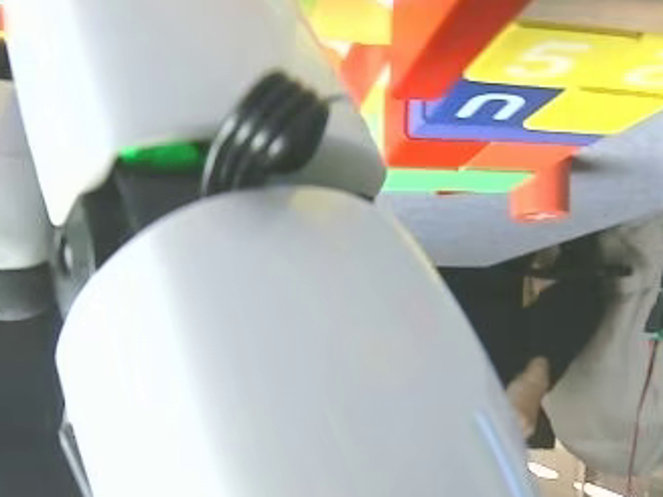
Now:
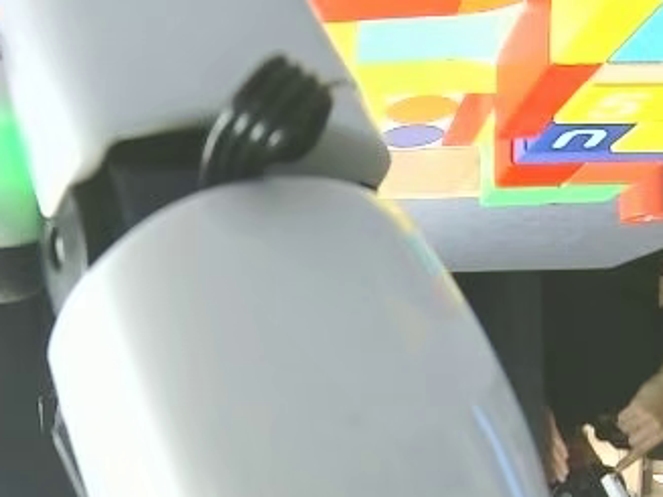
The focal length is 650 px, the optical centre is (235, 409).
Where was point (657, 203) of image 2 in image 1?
[552, 200]
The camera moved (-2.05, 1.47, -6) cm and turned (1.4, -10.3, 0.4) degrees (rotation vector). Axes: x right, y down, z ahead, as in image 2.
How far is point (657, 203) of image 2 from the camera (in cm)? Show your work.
In image 1: (552, 200)
Lens distortion: too large to triangulate
Estimated depth ≈ 36.7 cm
